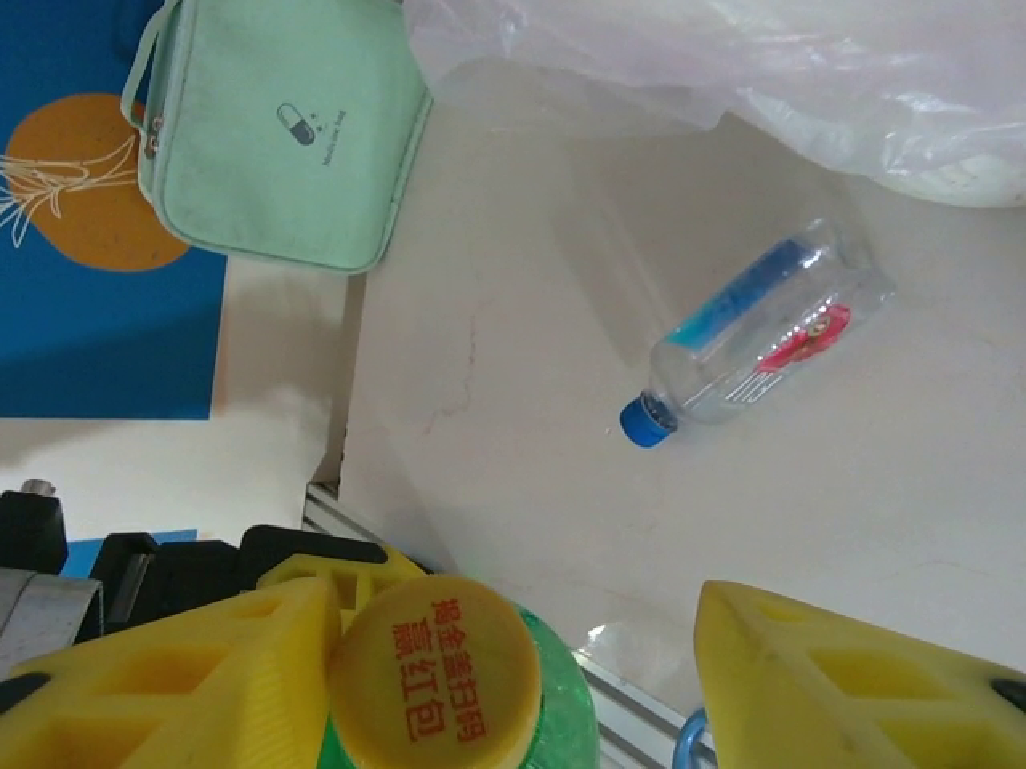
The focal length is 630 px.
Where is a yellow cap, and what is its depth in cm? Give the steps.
Pixel: (436, 665)
Edge pixels: (331, 672), (541, 672)
Size in the image = 541 - 331 = 210 px
Physical size ≈ 2.9 cm
Distance from the camera = focal length * physical size / size in the image = 630 * 2.9 / 210 = 8.7 cm
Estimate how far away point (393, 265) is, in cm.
66.4
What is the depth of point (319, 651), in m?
0.086
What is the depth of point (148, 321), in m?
0.625
